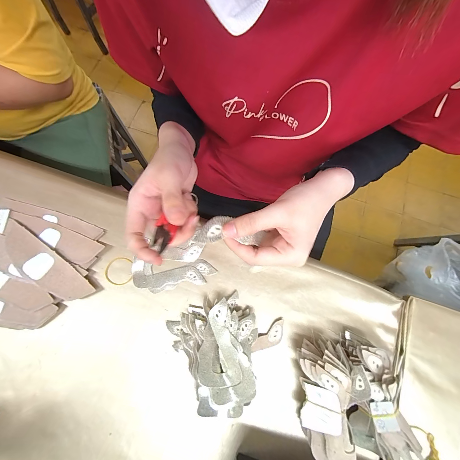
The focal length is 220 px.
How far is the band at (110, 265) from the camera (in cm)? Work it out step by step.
Edges: (118, 257), (118, 286)
Physical span ≈ 4.9 cm
Span in the image = 286 - 257 = 29 px
Depth = focal length * physical span / span in the image = 220 * 4.9 / 29 = 37.2 cm
